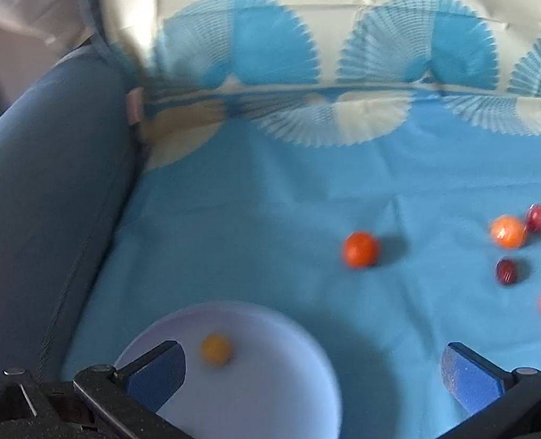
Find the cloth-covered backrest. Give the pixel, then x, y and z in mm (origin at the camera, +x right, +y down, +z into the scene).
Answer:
(380, 19), at (155, -302, 517)

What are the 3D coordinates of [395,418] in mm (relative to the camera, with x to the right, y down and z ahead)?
(96, 156, 269)

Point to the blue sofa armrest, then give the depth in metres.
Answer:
(10,215), 0.322 metres

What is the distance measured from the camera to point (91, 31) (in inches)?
22.71

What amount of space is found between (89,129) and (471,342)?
499 mm

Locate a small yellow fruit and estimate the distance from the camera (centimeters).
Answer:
(215, 348), 31.8 centimeters

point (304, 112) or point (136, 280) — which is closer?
point (136, 280)

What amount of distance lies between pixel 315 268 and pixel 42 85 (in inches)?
18.33

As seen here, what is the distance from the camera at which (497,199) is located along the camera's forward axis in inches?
16.47

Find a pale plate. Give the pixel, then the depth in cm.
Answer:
(274, 405), 28.6 cm

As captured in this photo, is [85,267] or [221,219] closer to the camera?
[85,267]

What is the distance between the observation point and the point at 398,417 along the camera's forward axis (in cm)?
26.9

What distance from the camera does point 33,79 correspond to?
78.9 centimetres

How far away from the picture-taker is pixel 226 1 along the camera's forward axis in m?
0.512

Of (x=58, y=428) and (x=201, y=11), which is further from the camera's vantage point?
(x=201, y=11)

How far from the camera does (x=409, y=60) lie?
1.791 ft

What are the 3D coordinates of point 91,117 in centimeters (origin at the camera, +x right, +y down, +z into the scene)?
(-24.0, -13.8, 47.6)

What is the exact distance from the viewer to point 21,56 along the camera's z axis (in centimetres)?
74.7

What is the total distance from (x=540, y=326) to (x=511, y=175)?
0.227m

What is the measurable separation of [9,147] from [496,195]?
22.61 inches

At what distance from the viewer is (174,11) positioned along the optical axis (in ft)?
1.706
